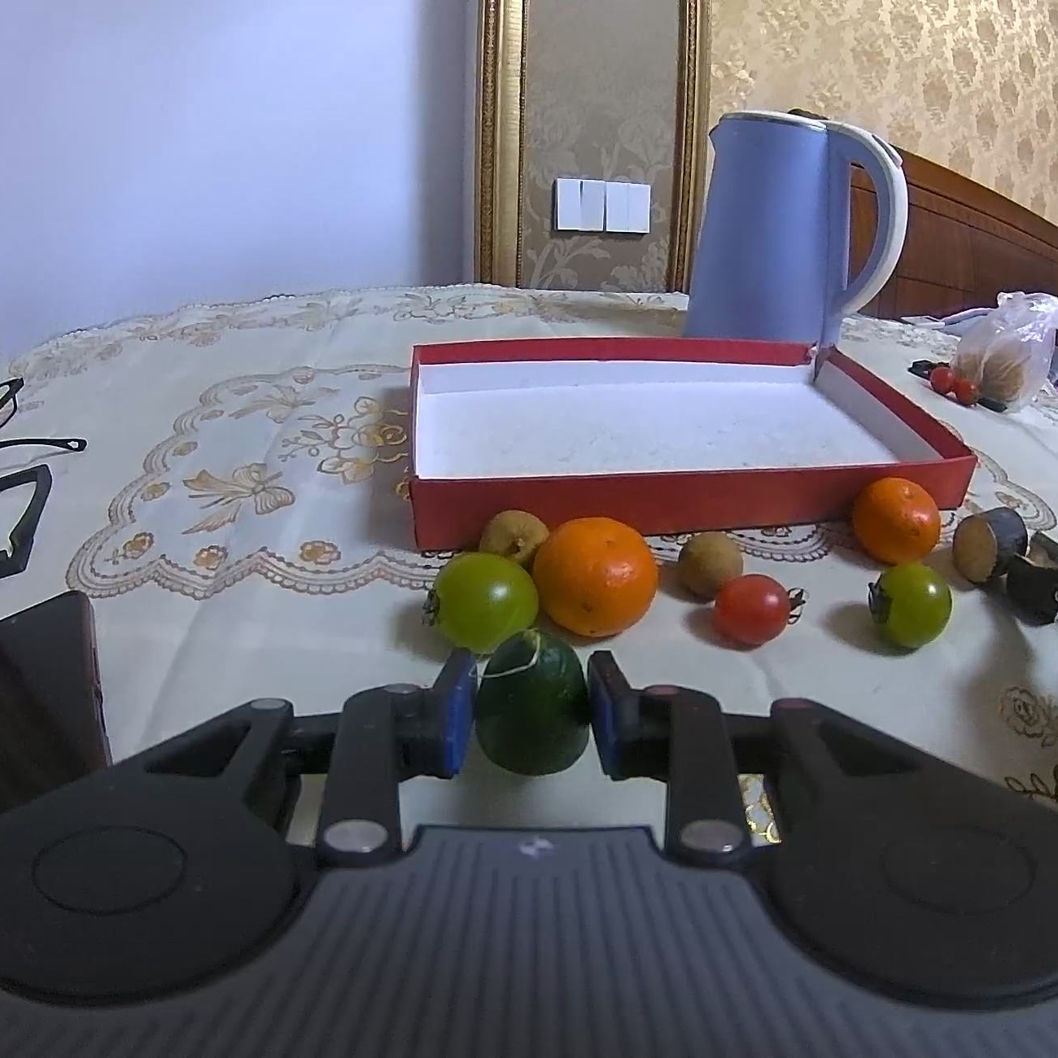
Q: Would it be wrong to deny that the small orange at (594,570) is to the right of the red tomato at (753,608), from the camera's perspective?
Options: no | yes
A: no
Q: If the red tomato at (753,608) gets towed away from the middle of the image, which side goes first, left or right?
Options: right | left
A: right
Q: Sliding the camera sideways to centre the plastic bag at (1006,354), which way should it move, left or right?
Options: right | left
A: right
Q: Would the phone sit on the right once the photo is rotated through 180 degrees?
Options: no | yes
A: yes
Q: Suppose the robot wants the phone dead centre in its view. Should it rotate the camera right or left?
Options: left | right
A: left
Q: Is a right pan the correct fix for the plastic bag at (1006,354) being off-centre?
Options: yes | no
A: yes
